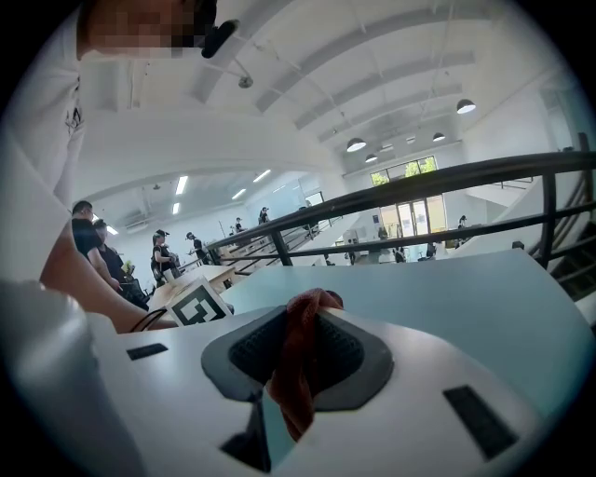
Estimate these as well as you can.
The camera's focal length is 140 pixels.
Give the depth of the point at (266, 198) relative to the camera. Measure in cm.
631.2 cm
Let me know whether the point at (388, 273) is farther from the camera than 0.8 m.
nope
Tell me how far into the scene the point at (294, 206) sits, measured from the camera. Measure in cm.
592.1 cm
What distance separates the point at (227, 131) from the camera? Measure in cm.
223.1 cm
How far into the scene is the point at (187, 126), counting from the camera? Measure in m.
1.624 m
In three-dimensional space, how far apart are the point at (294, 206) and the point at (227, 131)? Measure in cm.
396.1 cm
